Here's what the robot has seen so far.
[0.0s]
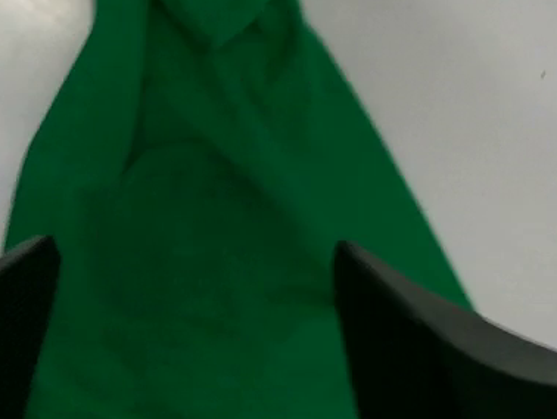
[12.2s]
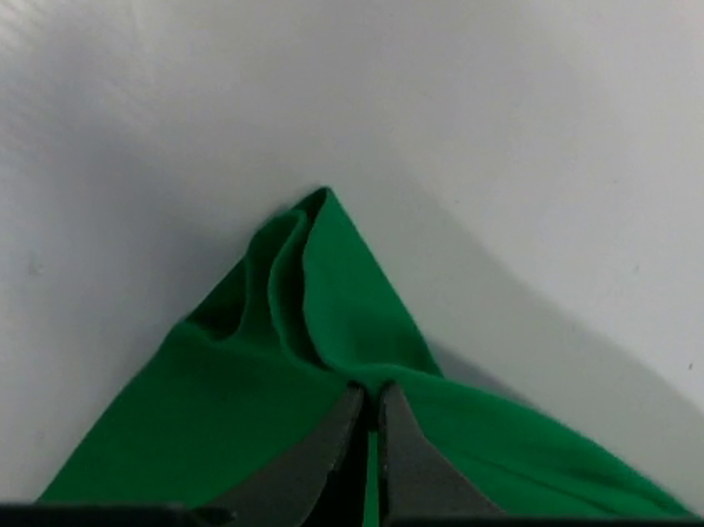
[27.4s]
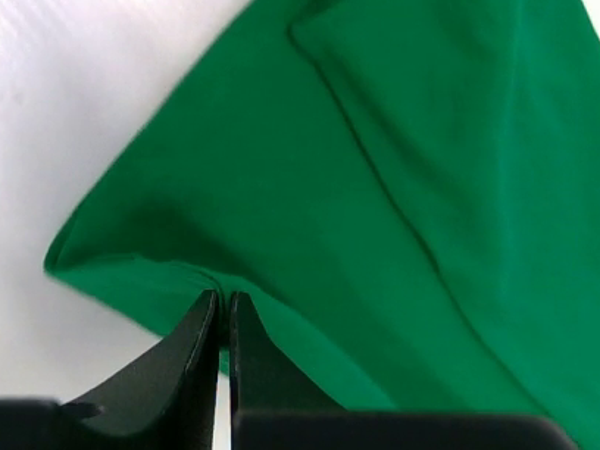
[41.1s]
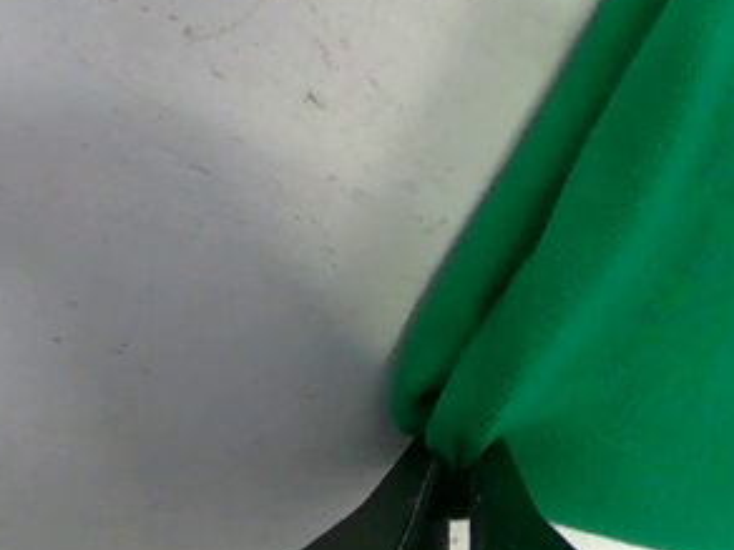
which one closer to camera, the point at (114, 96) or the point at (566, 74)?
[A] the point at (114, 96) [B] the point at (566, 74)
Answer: A
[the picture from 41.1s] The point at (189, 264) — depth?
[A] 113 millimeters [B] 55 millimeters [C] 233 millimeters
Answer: A
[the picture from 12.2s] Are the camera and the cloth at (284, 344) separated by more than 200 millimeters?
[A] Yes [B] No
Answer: A
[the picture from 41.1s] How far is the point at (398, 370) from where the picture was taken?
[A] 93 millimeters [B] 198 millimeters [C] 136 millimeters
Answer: C
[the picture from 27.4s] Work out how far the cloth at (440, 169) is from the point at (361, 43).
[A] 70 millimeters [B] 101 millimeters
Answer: A
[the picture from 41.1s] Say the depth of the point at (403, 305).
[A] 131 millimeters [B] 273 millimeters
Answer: A
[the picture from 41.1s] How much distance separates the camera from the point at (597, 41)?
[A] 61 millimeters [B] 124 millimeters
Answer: B
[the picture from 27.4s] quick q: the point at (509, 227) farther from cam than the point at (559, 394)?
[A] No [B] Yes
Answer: A
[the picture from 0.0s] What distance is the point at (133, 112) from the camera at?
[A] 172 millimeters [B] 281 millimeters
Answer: B
